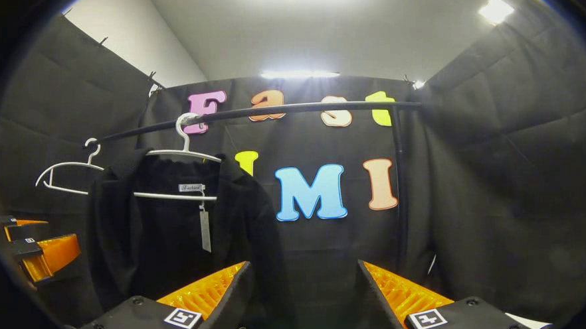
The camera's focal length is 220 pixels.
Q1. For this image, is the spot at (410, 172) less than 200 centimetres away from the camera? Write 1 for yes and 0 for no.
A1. 1

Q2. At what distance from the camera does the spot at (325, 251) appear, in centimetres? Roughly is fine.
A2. 92 centimetres, roughly.

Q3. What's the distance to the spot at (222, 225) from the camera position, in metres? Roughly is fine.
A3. The spot at (222, 225) sits about 0.37 metres away.

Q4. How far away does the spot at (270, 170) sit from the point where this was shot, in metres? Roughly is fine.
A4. Roughly 1.07 metres from the viewpoint.

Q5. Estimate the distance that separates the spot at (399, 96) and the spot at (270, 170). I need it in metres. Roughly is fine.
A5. Approximately 0.98 metres.

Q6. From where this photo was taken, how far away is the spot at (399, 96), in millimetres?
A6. Roughly 1206 millimetres from the viewpoint.

